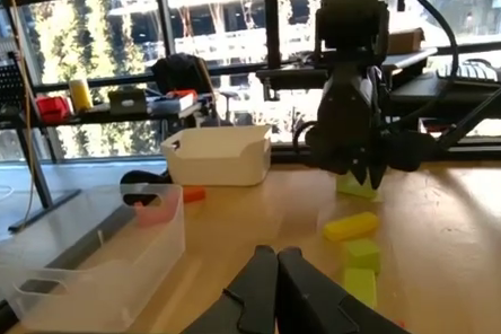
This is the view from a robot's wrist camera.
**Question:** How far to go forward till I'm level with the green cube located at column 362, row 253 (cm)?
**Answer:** 25.1 cm along the approach axis.

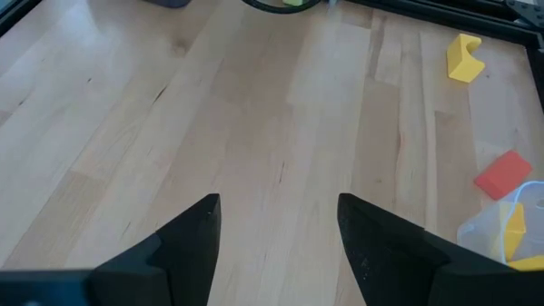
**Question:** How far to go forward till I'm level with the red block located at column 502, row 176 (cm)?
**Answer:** 20.5 cm along the approach axis.

